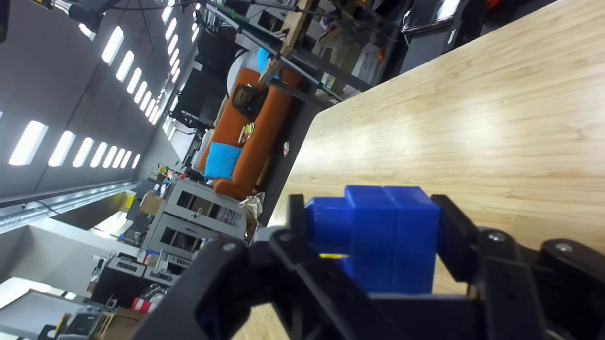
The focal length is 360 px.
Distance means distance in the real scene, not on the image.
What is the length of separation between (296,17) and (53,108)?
3129 millimetres

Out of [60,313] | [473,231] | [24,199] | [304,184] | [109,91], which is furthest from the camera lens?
[109,91]

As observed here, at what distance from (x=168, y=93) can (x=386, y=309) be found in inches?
246.19

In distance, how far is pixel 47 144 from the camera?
3.99m

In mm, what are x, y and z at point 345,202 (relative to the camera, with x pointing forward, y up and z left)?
(164, -15, -19)

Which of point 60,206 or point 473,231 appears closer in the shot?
point 473,231

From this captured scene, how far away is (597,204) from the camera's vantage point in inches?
6.55

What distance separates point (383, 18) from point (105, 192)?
14.089 feet

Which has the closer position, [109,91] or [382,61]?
[382,61]

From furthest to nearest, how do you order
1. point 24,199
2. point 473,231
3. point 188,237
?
point 24,199 > point 188,237 > point 473,231

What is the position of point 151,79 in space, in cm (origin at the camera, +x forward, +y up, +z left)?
(547.1, 136.1, 228.4)

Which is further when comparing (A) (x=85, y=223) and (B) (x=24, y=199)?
(A) (x=85, y=223)

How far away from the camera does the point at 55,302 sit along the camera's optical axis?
8.916 ft

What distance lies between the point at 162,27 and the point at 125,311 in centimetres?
431.6

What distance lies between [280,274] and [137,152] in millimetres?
6305

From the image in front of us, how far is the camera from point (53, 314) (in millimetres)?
2583

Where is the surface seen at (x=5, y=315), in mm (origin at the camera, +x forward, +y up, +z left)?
(2436, -982, 2000)

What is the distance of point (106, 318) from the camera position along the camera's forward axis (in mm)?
2153

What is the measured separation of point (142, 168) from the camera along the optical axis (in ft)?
18.80

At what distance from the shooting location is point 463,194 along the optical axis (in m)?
0.25

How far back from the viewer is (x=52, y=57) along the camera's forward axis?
3.57m

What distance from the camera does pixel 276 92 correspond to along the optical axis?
3.77 meters

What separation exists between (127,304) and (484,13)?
266.1 cm
